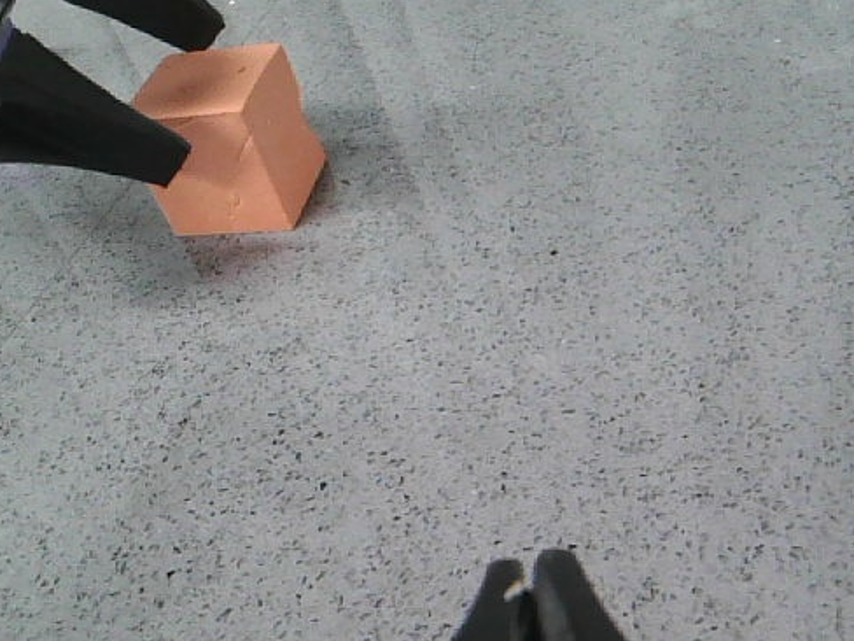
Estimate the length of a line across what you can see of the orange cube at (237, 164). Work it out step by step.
Real size ≈ 8.3 cm
Opposite edges: (213, 50), (251, 230)
Size in pixels = √((251 - 213)² + (230 - 50)²) = 184 px
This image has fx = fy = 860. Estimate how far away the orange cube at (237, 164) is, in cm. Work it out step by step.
Depth = focal length · real size / size in pixels = 860 · 8.3 / 184 = 38.8 cm
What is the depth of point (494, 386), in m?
0.318
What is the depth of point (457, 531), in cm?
27.7
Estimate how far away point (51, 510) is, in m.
0.311
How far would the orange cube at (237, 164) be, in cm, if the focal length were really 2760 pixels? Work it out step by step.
Depth = focal length · real size / size in pixels = 2760 · 8.3 / 184 = 124.5 cm
